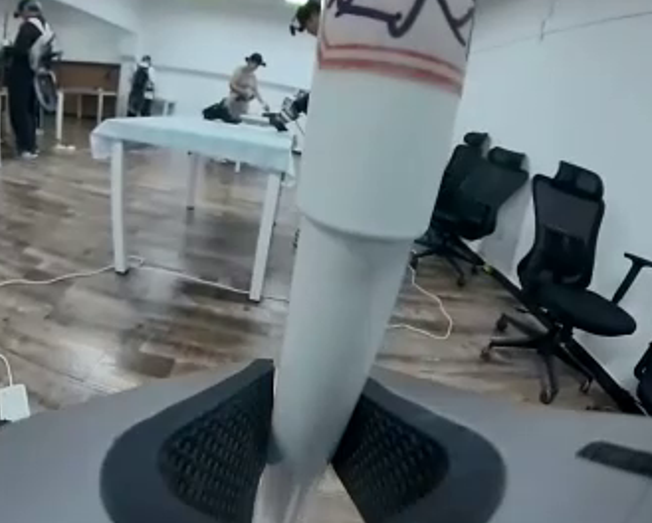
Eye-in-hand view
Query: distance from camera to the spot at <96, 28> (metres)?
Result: 3.63 m.
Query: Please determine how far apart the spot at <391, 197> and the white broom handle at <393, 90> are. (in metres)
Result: 0.02 m.
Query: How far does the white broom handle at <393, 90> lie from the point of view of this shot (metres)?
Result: 0.05 m.
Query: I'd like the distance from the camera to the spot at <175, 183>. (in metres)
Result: 2.74 m.
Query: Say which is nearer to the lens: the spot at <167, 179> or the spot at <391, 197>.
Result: The spot at <391, 197>.
